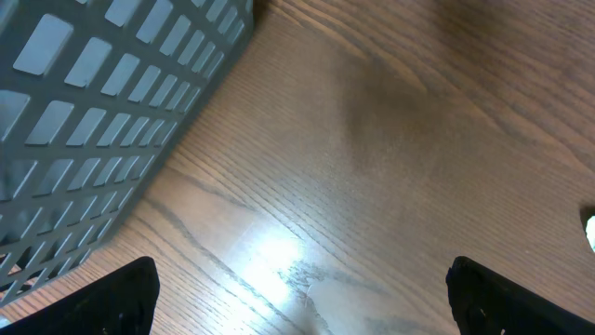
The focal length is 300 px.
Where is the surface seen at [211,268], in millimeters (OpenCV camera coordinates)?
(-91, 103, 311)

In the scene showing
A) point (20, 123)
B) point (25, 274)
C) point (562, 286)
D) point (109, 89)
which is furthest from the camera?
point (562, 286)

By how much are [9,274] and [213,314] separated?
0.571ft

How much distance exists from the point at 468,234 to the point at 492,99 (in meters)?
0.125

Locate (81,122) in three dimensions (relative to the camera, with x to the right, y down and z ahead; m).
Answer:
(-0.120, -0.025, 0.164)

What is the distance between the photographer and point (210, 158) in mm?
311

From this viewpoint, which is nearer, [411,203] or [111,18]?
[111,18]

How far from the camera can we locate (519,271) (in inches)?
10.54

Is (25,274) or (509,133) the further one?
(509,133)

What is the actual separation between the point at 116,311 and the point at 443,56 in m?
0.305

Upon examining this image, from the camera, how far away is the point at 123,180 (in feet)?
0.816

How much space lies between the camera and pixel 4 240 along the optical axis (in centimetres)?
16.9

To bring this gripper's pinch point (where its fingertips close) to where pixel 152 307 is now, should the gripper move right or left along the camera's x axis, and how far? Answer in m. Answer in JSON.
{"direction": "left", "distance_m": 0.046}

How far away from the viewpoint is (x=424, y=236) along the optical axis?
280 mm

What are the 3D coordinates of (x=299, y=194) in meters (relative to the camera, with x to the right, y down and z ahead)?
(0.000, 0.025, 0.297)

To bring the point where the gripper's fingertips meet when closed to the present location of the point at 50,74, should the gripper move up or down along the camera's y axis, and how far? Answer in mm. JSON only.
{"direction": "up", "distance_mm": 74}

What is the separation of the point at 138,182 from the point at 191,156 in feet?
0.183

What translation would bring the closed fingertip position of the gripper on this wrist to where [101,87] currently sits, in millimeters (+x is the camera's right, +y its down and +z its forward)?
(-105, -77, 65)

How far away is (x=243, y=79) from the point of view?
306 mm

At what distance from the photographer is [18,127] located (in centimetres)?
13.2

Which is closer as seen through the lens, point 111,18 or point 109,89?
point 111,18

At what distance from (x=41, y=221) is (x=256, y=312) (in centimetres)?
20.0

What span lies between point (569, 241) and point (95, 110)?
1.233 ft

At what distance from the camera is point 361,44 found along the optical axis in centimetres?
28.9

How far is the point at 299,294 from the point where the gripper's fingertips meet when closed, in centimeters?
22.1

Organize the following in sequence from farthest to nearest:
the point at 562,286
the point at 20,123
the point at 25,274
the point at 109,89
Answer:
the point at 562,286
the point at 25,274
the point at 109,89
the point at 20,123

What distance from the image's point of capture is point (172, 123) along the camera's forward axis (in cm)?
26.2
